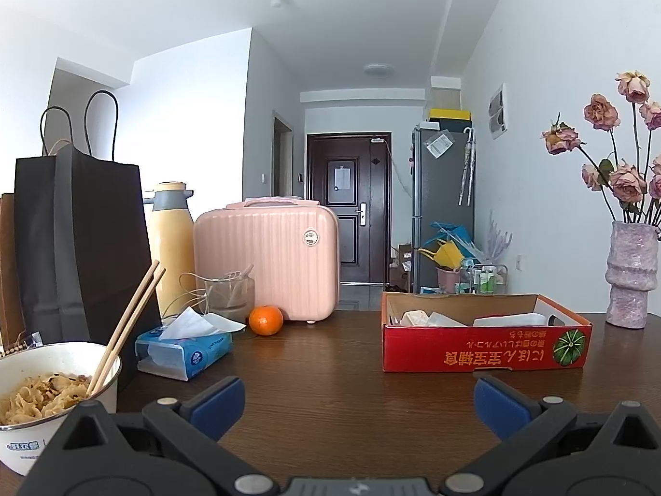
Input: Let's figure out how wide the orange at (264, 320) is. Measure in centimeters. Digits only.
Output: 6.6
Input: Given the red cardboard box at (556, 346) and the pink suitcase at (288, 239), return the one farther from the camera.
Output: pink suitcase
Input: What depth would a depth sensor at the camera report for the orange at (264, 320)? Measure in centimeters. Digits only.
Output: 64.9
